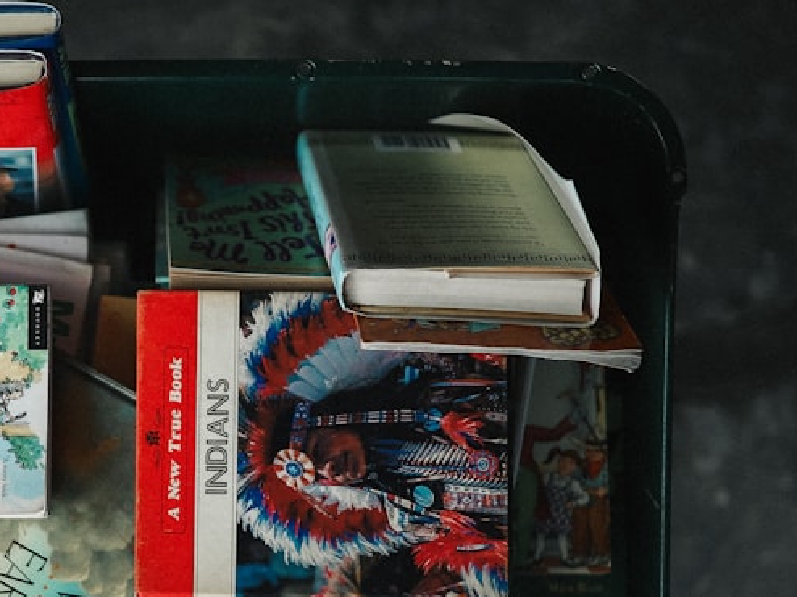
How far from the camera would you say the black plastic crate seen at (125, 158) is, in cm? 102.7 centimetres
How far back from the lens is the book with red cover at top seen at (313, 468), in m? 0.911 metres
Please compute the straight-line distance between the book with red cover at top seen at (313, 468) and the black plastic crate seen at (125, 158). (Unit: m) 0.241 metres
